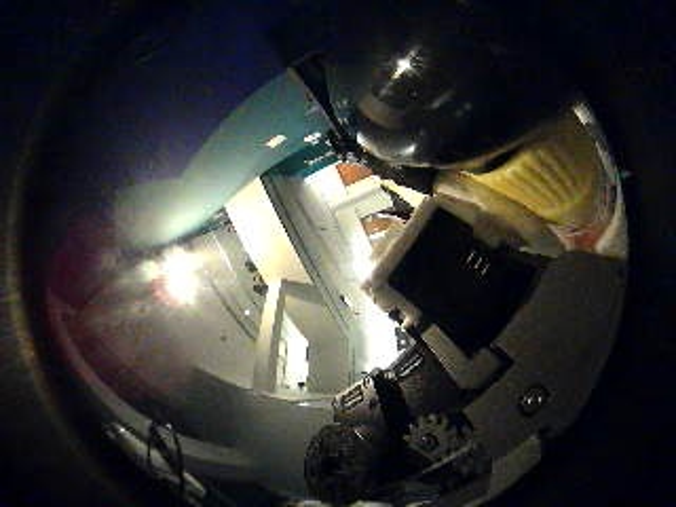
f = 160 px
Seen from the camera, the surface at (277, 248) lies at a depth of 361.6 cm.
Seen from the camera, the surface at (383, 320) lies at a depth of 548.6 cm.
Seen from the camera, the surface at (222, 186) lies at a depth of 250.9 cm.
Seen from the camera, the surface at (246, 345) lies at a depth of 468.9 cm.
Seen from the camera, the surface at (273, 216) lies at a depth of 335.2 cm.
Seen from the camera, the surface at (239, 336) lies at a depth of 462.3 cm.
